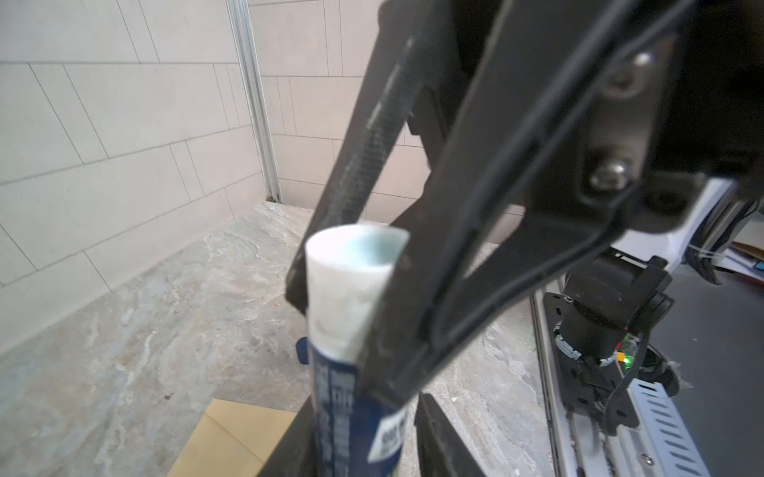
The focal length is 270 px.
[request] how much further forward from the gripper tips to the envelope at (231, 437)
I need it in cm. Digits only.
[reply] 11.8
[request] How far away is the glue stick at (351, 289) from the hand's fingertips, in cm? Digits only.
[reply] 6.5
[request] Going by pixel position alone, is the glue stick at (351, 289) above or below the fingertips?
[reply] above
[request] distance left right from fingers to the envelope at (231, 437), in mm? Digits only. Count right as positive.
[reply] -149
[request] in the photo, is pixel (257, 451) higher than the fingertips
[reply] no
